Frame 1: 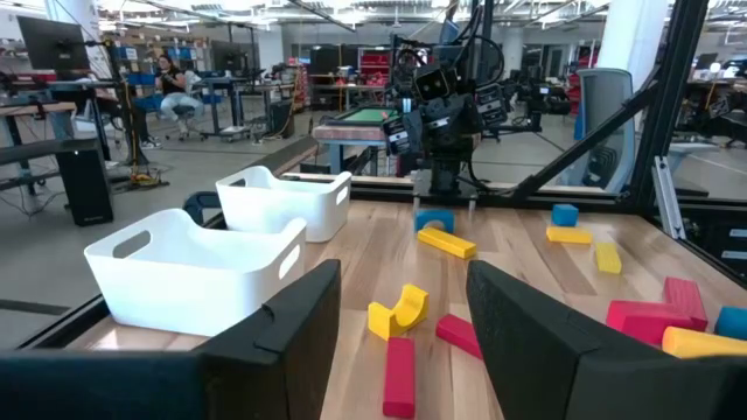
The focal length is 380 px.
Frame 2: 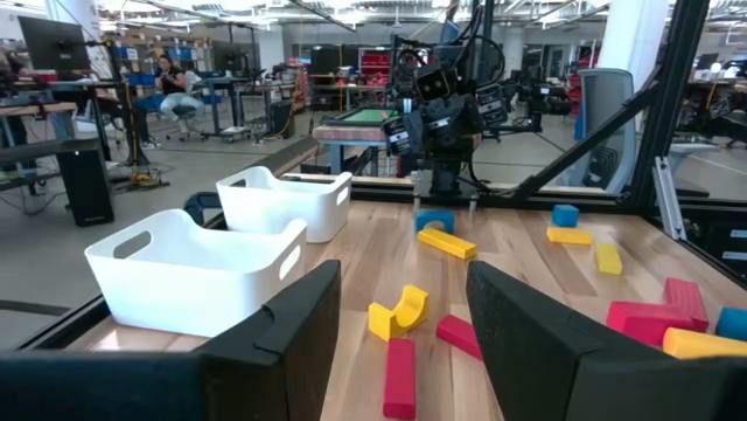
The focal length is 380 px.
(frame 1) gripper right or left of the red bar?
left
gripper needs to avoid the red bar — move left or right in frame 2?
left
